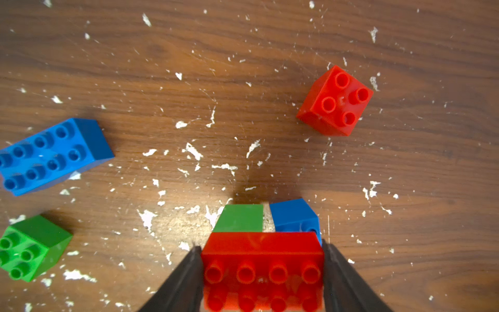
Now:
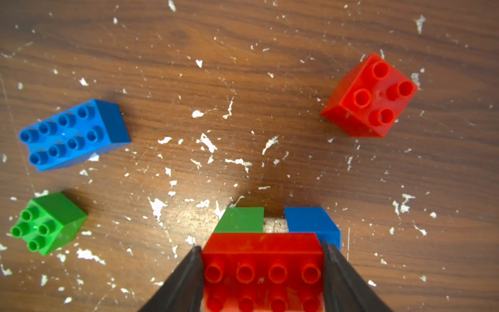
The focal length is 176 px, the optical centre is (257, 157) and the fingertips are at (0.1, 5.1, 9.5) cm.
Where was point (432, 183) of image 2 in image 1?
[393, 169]
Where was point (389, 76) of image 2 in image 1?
[349, 85]
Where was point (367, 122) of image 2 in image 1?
[334, 124]
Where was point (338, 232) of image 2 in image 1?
[318, 220]
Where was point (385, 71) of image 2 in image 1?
[346, 81]
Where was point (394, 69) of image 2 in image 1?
[353, 78]
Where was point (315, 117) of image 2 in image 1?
[291, 120]
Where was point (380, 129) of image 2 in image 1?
[346, 130]
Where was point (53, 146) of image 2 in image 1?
[31, 169]
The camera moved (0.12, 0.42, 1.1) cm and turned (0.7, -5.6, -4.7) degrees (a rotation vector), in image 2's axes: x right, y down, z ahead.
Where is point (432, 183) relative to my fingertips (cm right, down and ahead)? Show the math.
In image 1: (393, 169)
Lens distortion: small
With the camera's turn undone = (393, 169) rotated by (-0.7, 5.6, 4.7) degrees = (421, 185)
Parallax in x = 421 - 432 = -11 px
Pixels from centre = 421 - 257 = 164 px
Depth = (focal length * move right - pixels from centre * move ahead) / parallax = (176 * 0.12 - 164 * 1.1) / (-11) = (21.12 - 180.4) / (-11) = -159.28 / (-11) = 14.5 cm
Right of the camera ~ 14.5 cm
Down from the camera ~ 2.0 cm
From the fingertips = (right, down, depth) - fingertips = (14.5, 2.0, 14.5) - (0.1, 5.1, 9.5) = (14.4, -3.1, 5.0) cm
Would closing now pinch that exact spot? no
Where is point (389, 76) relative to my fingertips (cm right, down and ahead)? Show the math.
In image 1: (349, 85)
Lens distortion: small
With the camera's turn undone = (349, 85) rotated by (-0.7, 5.6, 4.7) degrees = (378, 92)
Parallax in y = 92 - 76 = 16 px
Pixels from centre = 92 - 157 = -65 px
Depth = (focal length * move down - pixels from centre * move ahead) / parallax = (176 * 0.42 - (-65) * 1.1) / 16 = (73.92 - (-71.5)) / 16 = 145.42 / 16 = 9.1 cm
Right of the camera ~ 6.8 cm
Down from the camera ~ -3.9 cm
From the fingertips = (right, down, depth) - fingertips = (6.8, -3.9, 9.1) - (0.1, 5.1, 9.5) = (6.7, -9.0, -0.4) cm
Would closing now pinch that exact spot? no
